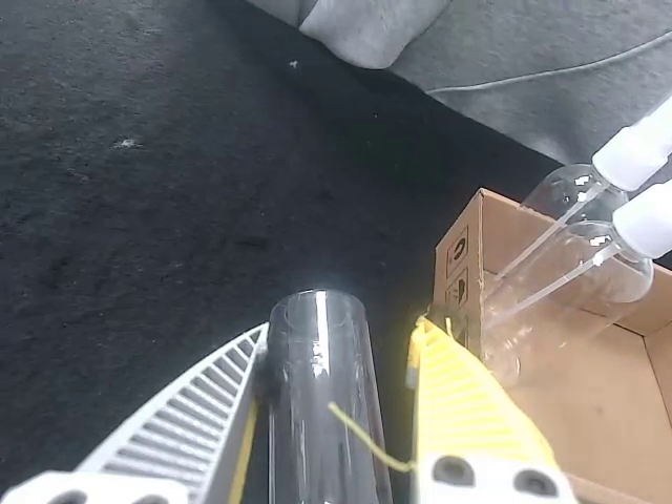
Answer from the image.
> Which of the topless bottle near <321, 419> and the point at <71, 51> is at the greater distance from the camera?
the point at <71, 51>
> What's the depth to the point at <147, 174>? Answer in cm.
~26.6 cm
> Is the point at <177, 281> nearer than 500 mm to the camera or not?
yes
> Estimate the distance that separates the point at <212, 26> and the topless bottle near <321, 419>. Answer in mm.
~352 mm
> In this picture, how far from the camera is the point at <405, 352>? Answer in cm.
~24.9 cm
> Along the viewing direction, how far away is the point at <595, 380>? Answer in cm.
~28.1 cm
